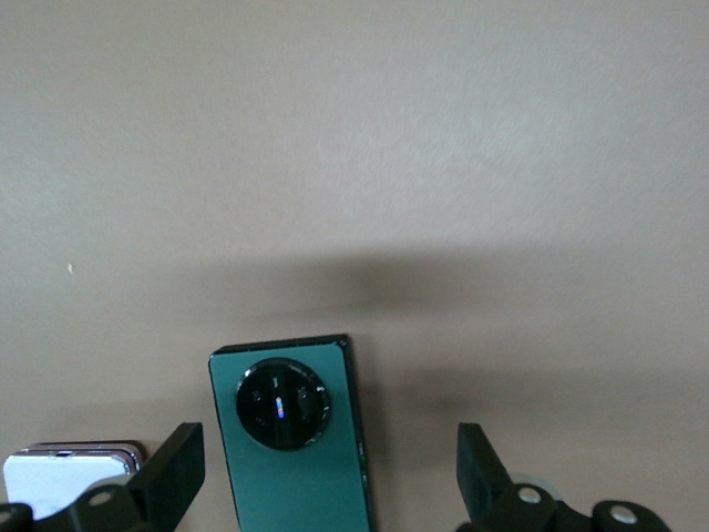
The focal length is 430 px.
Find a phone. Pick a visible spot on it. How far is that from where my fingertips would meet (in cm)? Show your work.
Where the fingertips would meet: pixel (331, 433), depth ≈ 16.4 cm
Phone: pixel (284, 394), depth ≈ 20.5 cm
Ahead = object depth - fingertip depth = 20.5 - 16.4 = 4.1 cm
Right of the fingertips ≈ -2.5 cm
Down from the fingertips ≈ -0.3 cm
Distance = √(ahead² + right² + down²) = √(4.1² + (-2.5)² + (-0.3)²) = 4.8 cm
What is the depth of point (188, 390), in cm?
22.7
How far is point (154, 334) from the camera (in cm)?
22.5
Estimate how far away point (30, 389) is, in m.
0.24
